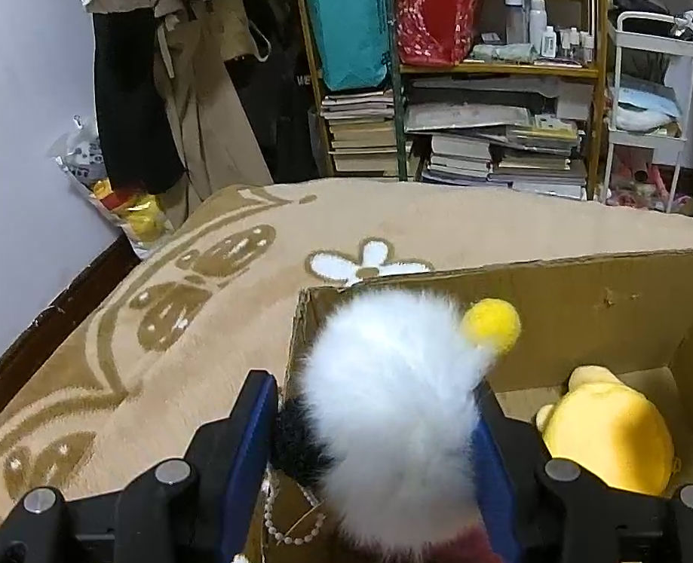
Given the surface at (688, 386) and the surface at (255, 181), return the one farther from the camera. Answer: The farther one is the surface at (255, 181).
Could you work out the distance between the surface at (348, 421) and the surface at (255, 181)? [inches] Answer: About 43.6in, straight-line.
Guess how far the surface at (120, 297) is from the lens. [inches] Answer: Its depth is about 18.2in.
